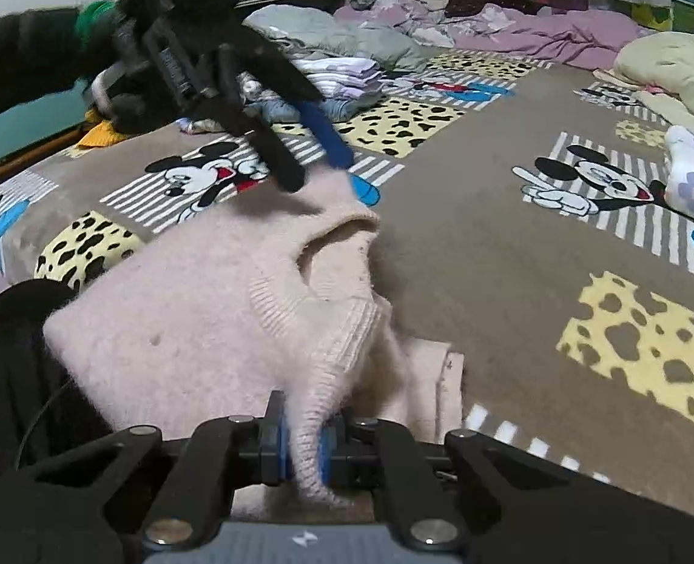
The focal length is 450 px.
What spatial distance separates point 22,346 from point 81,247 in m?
0.219

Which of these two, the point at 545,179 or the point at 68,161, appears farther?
the point at 68,161

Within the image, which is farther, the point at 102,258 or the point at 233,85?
the point at 102,258

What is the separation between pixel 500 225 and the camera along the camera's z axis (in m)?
0.459

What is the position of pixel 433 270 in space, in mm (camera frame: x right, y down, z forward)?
(78, -10, 404)

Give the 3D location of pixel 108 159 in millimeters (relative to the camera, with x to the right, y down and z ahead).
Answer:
(-424, -225, 714)

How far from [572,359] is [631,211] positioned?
28.2cm

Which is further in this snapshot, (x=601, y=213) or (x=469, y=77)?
(x=469, y=77)

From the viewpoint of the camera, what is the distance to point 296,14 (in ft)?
3.599

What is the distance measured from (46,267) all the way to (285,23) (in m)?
0.920

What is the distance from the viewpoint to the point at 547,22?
1237mm

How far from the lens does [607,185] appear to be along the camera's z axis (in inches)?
20.50

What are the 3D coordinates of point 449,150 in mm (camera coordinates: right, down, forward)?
(149, -189, 620)

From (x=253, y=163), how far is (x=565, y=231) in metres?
0.421

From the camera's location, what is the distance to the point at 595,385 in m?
0.286

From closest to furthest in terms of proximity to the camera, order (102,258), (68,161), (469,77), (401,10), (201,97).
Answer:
(201,97)
(102,258)
(68,161)
(469,77)
(401,10)

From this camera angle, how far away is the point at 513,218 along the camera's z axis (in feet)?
1.542

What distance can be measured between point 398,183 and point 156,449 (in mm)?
503

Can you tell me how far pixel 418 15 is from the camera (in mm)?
1423

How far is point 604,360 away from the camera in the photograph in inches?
11.93

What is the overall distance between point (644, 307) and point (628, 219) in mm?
164

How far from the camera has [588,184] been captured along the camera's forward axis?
0.527m

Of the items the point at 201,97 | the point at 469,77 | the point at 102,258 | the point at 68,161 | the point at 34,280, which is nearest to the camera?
the point at 201,97
